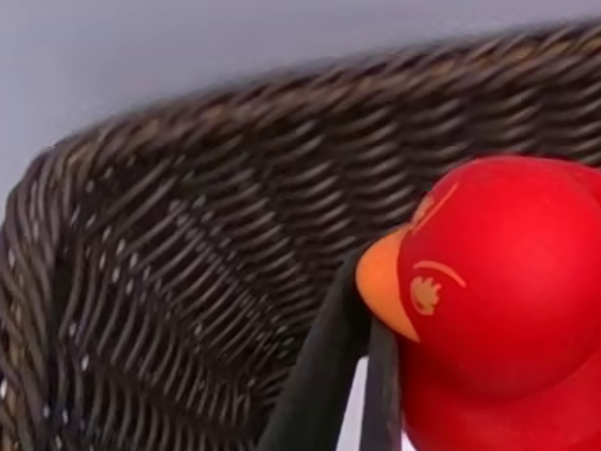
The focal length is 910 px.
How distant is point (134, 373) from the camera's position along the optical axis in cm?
26.2

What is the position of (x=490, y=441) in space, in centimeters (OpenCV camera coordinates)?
(2.6, 2.9, 11.9)

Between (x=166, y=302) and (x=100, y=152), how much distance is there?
0.053m

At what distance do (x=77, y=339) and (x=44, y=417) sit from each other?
2.7cm

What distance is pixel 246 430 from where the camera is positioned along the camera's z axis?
303 mm

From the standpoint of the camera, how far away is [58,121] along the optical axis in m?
0.267

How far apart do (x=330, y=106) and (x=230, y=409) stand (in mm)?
114

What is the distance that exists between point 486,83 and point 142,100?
0.094 m

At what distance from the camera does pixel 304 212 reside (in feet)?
0.888

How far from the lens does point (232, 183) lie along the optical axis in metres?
0.260

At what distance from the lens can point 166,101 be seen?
25.7 centimetres

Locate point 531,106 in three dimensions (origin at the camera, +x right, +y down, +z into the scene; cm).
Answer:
(6.2, -3.2, 23.9)

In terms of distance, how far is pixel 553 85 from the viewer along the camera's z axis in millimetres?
233

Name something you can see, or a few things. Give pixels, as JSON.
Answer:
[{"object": "red duck", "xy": [553, 328]}]

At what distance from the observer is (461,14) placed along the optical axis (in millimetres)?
236
